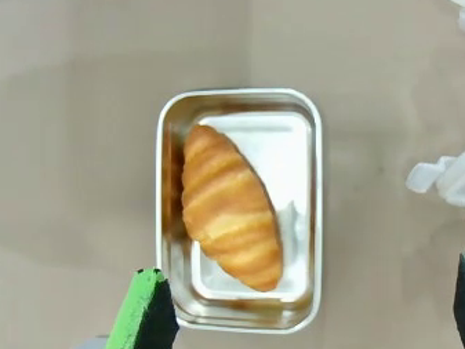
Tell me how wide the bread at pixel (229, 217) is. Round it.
About 7 centimetres

